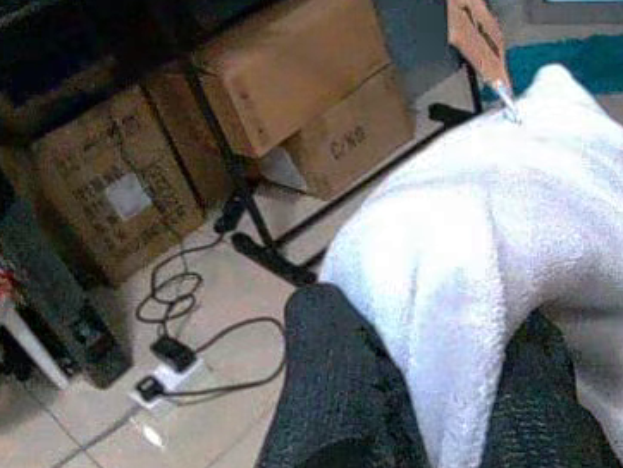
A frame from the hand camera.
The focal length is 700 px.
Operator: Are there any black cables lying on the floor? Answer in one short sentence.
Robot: Yes, black cables are lying on the floor.
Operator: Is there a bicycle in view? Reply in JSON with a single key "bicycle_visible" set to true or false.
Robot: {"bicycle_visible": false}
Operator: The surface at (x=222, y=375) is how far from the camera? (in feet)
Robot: 4.1 feet
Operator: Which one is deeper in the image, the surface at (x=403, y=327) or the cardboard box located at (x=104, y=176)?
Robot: The cardboard box located at (x=104, y=176)
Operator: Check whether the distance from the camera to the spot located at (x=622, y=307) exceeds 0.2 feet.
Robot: Yes
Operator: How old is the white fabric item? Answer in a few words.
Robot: Can't tell from the photo.
